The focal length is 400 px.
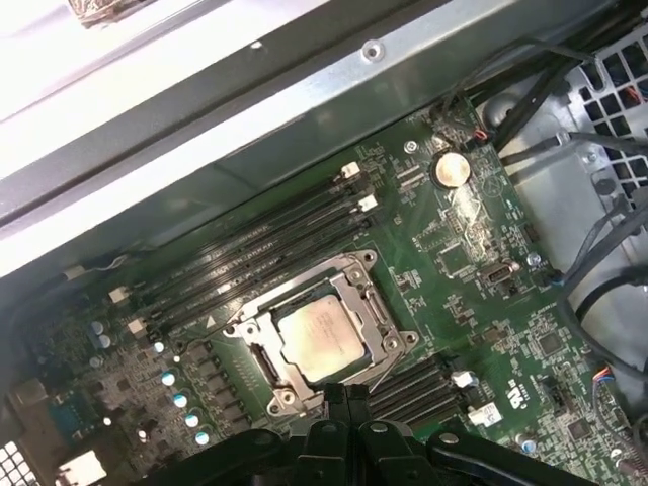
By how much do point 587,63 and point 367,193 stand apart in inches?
5.68

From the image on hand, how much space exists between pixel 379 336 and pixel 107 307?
0.538 ft

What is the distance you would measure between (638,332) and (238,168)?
0.901ft

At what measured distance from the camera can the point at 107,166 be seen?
0.089m

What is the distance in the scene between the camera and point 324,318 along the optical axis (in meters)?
0.234

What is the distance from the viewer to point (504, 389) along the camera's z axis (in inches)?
9.72

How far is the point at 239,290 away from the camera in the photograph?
9.46 inches

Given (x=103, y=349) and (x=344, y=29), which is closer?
(x=344, y=29)

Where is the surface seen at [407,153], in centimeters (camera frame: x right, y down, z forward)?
(5.1, -5.6, 23.7)

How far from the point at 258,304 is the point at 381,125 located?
0.414 feet

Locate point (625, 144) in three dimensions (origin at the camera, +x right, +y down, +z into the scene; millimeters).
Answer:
(171, -58, 224)

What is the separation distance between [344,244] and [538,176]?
0.432 ft

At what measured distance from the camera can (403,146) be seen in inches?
9.34

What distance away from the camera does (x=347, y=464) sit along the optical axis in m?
0.099

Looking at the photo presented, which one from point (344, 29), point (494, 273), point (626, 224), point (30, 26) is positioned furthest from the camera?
point (30, 26)

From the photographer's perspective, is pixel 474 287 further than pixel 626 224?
Yes

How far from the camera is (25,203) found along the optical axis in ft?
0.290

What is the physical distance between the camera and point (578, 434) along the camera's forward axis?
0.815ft

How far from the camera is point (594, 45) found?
222 mm

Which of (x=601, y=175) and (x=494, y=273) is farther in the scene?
(x=601, y=175)

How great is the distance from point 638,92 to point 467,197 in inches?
3.84

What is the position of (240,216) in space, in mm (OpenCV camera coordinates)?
(-48, -19, 238)

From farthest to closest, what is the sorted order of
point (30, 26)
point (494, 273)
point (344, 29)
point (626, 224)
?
point (30, 26) → point (494, 273) → point (626, 224) → point (344, 29)
